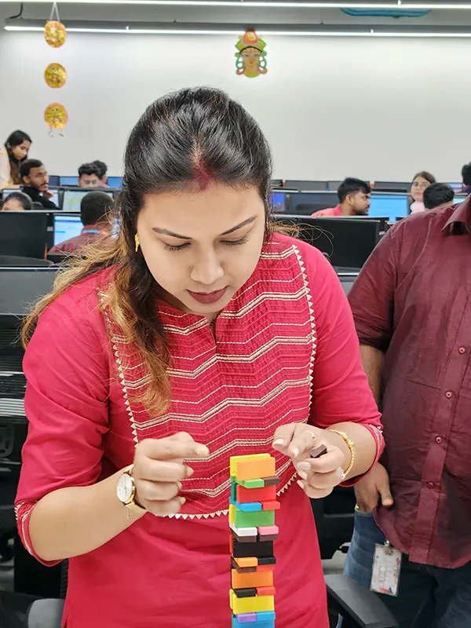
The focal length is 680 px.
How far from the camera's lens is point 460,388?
1273 millimetres

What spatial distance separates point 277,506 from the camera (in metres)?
0.75

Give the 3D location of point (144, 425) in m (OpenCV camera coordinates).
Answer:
(-0.13, 0.16, 0.99)

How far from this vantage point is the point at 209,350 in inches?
40.3

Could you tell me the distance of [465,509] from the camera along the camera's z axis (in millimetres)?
1304

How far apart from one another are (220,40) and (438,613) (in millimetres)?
9828

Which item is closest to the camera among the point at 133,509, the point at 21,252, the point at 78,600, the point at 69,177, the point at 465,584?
the point at 133,509

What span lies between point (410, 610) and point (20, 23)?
33.0 ft

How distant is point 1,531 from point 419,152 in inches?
378

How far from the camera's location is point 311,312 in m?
1.09

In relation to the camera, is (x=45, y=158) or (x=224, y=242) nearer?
(x=224, y=242)

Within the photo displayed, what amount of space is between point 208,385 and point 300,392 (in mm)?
153

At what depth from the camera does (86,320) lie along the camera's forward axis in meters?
0.97

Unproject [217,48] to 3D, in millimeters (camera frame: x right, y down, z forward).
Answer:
(-273, -3939, 10047)

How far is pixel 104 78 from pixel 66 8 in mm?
1097

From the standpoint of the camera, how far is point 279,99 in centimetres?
1029

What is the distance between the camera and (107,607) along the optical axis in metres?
1.01

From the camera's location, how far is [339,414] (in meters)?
1.10

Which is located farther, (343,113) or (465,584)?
(343,113)

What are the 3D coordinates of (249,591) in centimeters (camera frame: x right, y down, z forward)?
(2, 31, 76)

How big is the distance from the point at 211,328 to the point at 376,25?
972 centimetres

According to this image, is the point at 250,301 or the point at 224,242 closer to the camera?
the point at 224,242

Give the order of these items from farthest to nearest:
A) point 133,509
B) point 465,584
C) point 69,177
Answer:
point 69,177 → point 465,584 → point 133,509
